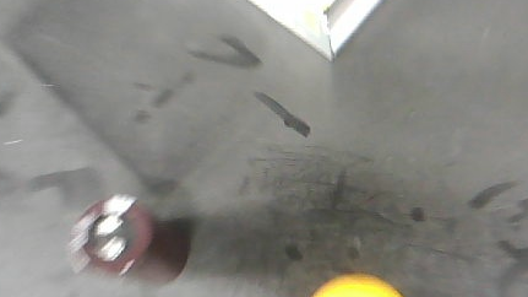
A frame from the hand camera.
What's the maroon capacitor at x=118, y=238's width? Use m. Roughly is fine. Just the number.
0.03

